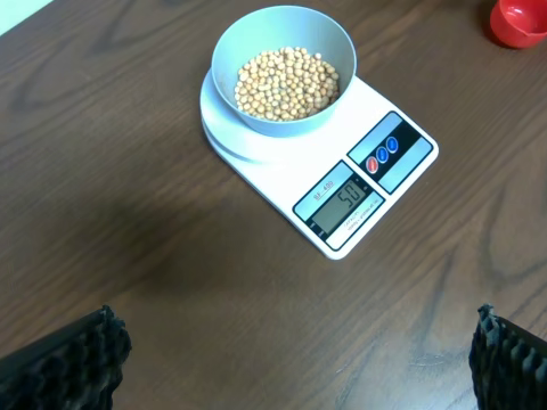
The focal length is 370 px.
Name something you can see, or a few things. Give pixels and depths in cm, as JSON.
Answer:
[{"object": "white scale", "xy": [275, 172], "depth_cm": 33.9}, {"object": "wooden table", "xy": [82, 216], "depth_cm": 36.9}]

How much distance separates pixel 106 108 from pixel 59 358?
0.384 m

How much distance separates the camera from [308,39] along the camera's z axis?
344mm

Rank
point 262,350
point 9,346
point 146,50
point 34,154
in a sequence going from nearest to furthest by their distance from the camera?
point 262,350 → point 9,346 → point 34,154 → point 146,50

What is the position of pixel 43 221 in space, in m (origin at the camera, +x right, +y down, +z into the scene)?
(-0.220, 0.016, 0.371)

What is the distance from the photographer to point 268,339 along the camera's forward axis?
315mm

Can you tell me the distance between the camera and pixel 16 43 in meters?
0.452

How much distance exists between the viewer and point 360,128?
0.348 m

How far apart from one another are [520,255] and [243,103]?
0.936ft

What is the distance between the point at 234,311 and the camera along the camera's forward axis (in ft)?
1.067

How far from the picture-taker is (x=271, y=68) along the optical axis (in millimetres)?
345

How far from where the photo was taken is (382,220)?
0.339 m

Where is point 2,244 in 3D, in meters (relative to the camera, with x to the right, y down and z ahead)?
(-0.256, 0.037, 0.367)

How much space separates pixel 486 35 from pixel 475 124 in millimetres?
120

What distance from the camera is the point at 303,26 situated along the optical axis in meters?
0.335

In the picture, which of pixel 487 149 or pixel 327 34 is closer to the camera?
pixel 327 34

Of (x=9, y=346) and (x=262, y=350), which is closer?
(x=262, y=350)

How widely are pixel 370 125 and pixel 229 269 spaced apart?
0.188m
